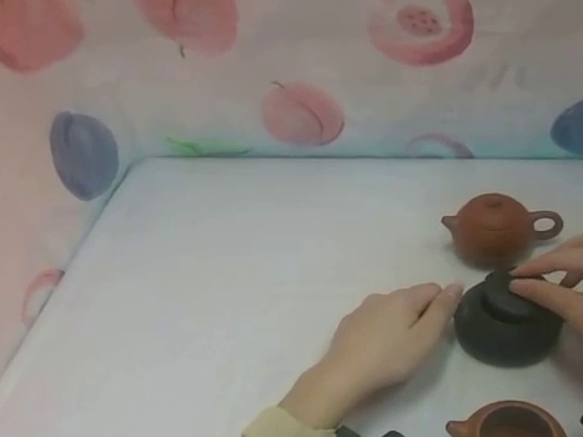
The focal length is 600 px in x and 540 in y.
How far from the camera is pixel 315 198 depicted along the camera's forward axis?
0.702 metres

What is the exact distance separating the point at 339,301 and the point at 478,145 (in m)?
0.278

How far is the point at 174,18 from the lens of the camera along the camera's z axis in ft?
2.068

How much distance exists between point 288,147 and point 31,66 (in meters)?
0.268

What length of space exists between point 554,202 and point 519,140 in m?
0.103

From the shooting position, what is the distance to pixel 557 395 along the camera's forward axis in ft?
1.466

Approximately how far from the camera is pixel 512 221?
0.552m

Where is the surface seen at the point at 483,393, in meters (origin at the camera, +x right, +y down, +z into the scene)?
(0.159, 0.161, 0.470)

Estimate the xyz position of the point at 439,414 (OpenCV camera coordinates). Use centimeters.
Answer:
(11.9, 17.6, 45.9)

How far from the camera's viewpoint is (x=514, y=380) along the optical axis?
47.2 centimetres

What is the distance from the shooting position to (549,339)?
0.471 meters

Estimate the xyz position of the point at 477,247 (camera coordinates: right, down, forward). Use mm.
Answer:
(179, 30, 562)

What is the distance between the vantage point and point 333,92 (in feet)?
2.178

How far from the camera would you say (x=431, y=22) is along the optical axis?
0.574 meters

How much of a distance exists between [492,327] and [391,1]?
1.103 feet

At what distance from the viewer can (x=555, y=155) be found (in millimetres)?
677
